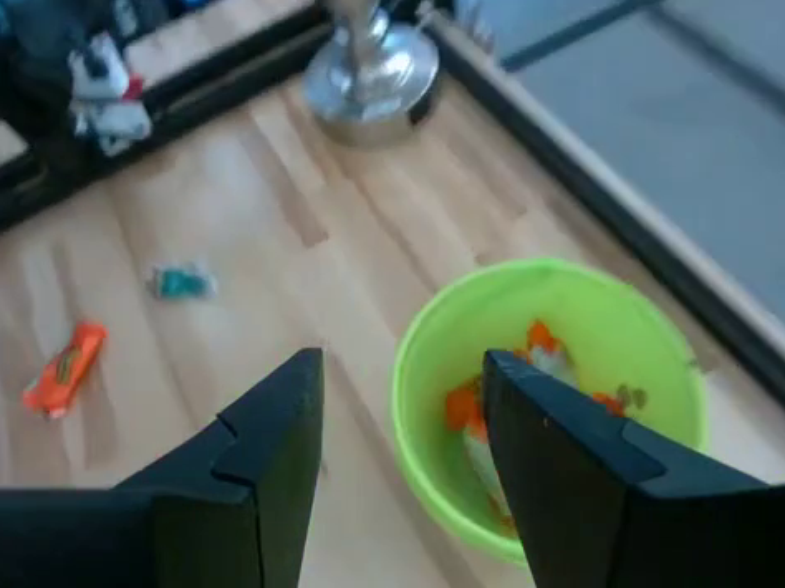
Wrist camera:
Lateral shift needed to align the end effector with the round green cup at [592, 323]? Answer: 118 mm right
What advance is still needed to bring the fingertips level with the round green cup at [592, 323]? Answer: around 185 mm
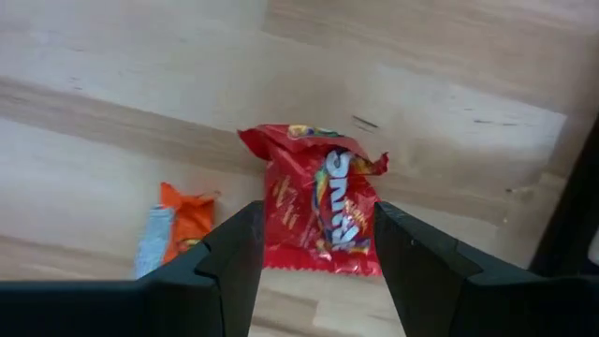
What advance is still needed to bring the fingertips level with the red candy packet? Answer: around 11 mm
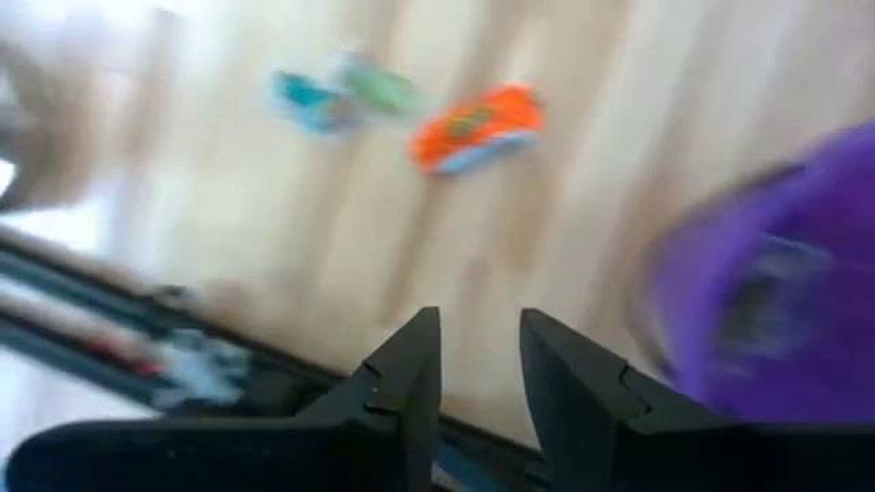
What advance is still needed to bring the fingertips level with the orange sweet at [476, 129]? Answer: around 183 mm
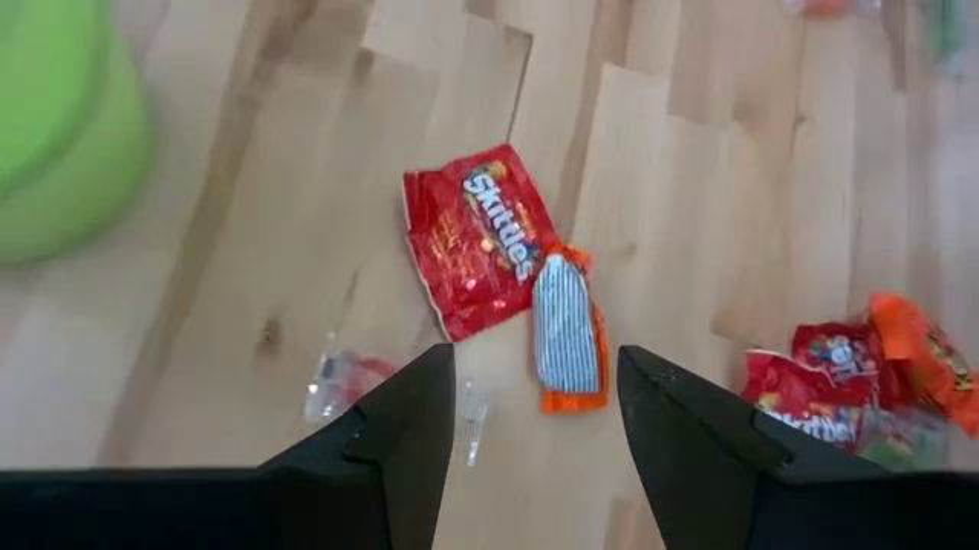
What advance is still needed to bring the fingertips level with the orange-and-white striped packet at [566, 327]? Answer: around 112 mm
